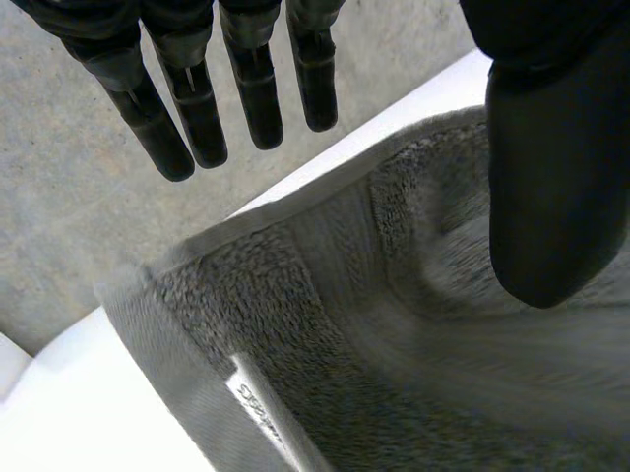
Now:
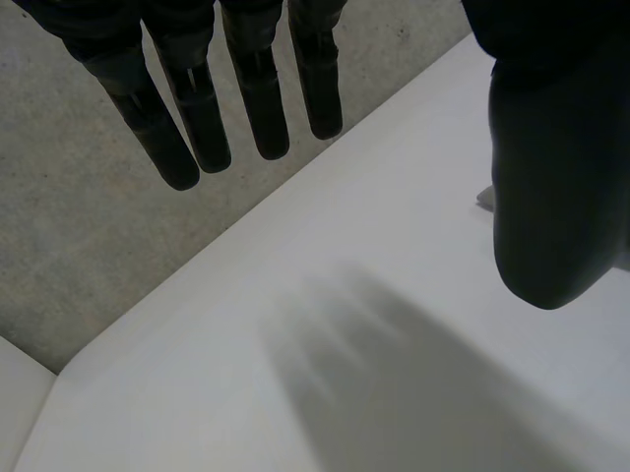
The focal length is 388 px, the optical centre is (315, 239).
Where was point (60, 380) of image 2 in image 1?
[35, 363]
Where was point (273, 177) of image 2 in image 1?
[281, 165]
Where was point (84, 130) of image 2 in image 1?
[77, 95]
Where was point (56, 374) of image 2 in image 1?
[32, 356]
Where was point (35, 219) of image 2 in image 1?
[19, 189]
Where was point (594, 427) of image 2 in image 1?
out of view
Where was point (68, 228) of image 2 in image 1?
[54, 201]
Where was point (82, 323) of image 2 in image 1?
[64, 304]
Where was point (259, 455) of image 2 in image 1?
out of view
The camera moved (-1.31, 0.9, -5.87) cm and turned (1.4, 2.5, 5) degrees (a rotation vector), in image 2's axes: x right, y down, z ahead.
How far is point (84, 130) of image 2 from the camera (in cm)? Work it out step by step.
Match in image 1: (77, 95)
Lens distortion: small
Corrected for the turn = (77, 95) rotated by (-1.4, -2.5, -5) degrees = (44, 124)
Shift in x = 44 - 84 = -40 px
Pixels from centre = 44 - 315 = -271 px
Depth = (focal length * move right - pixels from centre * move ahead) / shift = (388 * (-1.31) - (-271) * (-5.87)) / (-40) = (-508.28 - 1590.77) / (-40) = -2099.05 / (-40) = 52.5 cm
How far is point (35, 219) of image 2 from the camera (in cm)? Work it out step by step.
Match in image 1: (19, 189)
Lens distortion: small
Corrected for the turn = (19, 189) rotated by (-1.4, -2.5, -5) degrees = (-11, 225)
Shift in x = -11 - 35 = -46 px
Pixels from centre = -11 - 315 = -326 px
Depth = (focal length * move right - pixels from centre * move ahead) / shift = (388 * (-1.31) - (-326) * (-5.87)) / (-46) = (-508.28 - 1913.62) / (-46) = -2421.9 / (-46) = 52.6 cm
